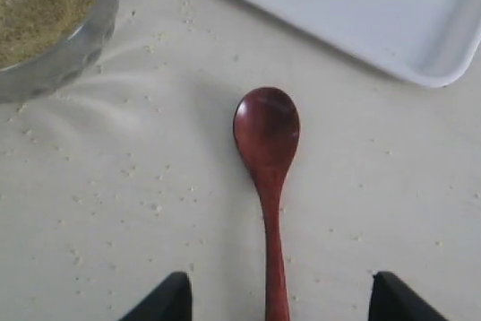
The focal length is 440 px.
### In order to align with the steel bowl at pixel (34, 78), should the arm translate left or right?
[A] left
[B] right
[A] left

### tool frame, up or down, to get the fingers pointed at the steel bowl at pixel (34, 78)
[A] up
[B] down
[A] up

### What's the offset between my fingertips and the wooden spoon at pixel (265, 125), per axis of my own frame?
left: 0.9 cm, up: 1.2 cm, forward: 16.7 cm

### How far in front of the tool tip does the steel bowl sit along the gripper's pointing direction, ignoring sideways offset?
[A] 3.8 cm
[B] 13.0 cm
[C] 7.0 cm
[B] 13.0 cm

